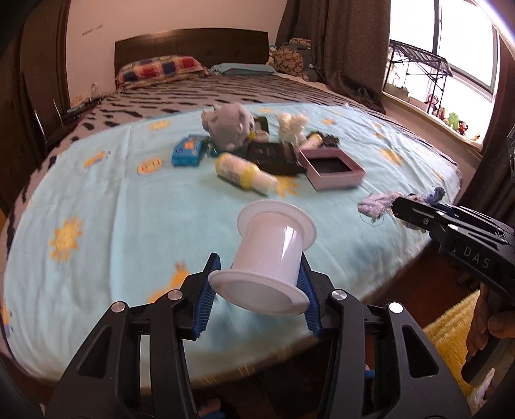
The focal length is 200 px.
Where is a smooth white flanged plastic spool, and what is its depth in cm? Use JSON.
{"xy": [269, 255], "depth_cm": 8.8}
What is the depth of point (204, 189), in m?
0.234
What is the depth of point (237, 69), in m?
1.311
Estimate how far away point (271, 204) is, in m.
0.110
